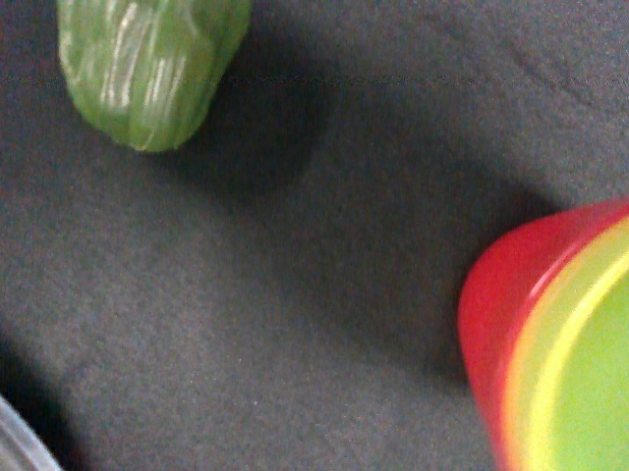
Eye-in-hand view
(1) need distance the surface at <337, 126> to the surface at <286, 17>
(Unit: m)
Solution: Looks like 0.035 m.
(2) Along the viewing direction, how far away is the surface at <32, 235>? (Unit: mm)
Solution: Maybe 178 mm.
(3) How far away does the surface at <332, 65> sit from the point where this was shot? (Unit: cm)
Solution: I'd say 17.5 cm.
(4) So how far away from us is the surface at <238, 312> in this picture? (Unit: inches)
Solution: It's roughly 6.9 in from the lens.
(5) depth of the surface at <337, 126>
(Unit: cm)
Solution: The surface at <337, 126> sits about 17.6 cm away.
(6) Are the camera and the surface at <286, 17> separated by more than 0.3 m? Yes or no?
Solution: no
